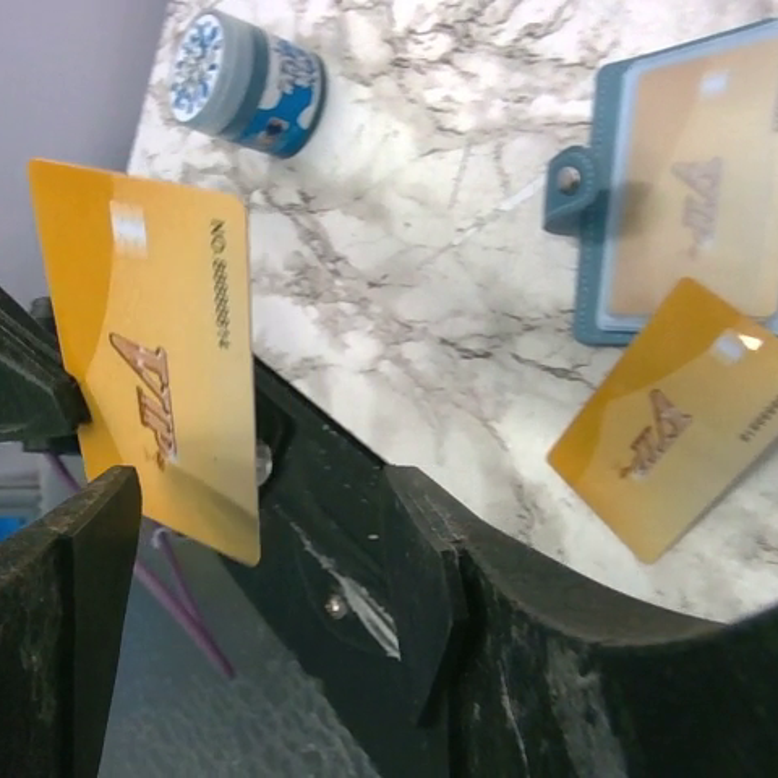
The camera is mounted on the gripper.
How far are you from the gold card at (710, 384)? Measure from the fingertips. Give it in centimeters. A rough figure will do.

Approximately 16 centimeters.

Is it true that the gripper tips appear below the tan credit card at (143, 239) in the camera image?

Yes.

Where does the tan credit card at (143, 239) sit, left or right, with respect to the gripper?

Should be left.

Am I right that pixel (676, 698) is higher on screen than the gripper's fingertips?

No.

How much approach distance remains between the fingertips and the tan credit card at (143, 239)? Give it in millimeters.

Around 26 millimeters to go.

